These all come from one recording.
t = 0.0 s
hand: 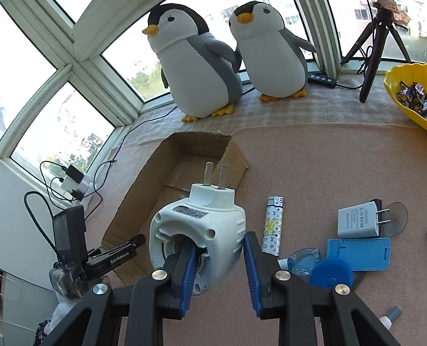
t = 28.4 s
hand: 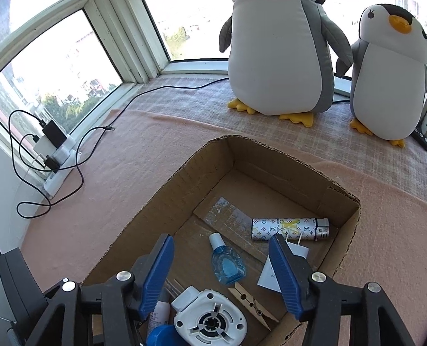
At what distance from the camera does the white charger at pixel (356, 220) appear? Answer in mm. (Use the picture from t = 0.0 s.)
165 millimeters
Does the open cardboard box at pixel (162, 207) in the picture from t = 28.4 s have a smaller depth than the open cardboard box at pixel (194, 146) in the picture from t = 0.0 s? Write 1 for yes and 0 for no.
1
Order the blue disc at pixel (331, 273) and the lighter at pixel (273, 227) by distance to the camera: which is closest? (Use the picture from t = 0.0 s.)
the blue disc
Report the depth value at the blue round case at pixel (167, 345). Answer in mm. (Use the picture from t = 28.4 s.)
119 millimeters
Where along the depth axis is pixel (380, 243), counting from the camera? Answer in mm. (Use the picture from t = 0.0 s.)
144 millimeters
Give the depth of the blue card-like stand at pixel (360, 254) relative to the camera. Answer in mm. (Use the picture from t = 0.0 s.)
156 millimeters
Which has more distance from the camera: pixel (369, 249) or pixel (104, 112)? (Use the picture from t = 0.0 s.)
pixel (104, 112)
